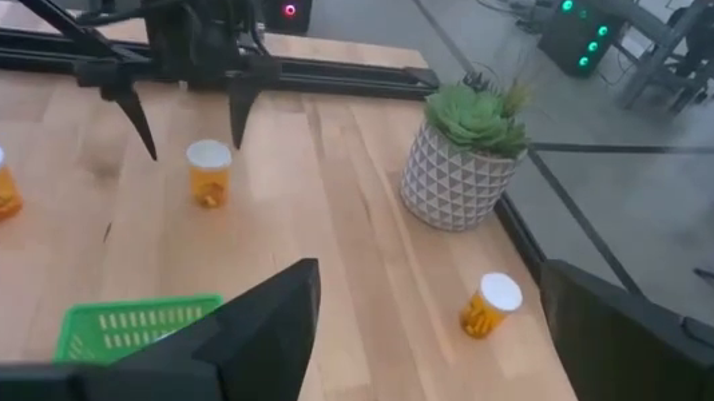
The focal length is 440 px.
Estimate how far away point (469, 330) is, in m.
0.47
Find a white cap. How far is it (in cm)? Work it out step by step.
Position in the image: (500, 289)
Endpoints: (483, 278), (519, 305)
Size in the image = √((519 - 483)² + (305 - 278)²) = 45 px
True size ≈ 4.4 cm
Depth = focal length × true size / size in the image = 440 × 4.4 / 45 = 43.0 cm
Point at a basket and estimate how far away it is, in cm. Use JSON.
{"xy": [111, 328], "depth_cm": 34.2}
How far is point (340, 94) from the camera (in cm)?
73.6
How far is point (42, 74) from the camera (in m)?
0.58
